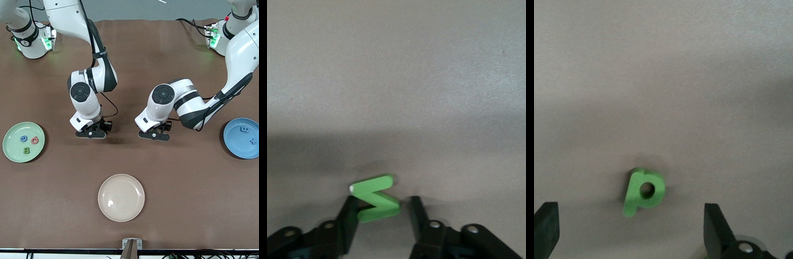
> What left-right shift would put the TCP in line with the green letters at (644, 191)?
Right 0.7 centimeters.
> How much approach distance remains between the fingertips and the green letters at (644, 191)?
~2.7 centimeters.
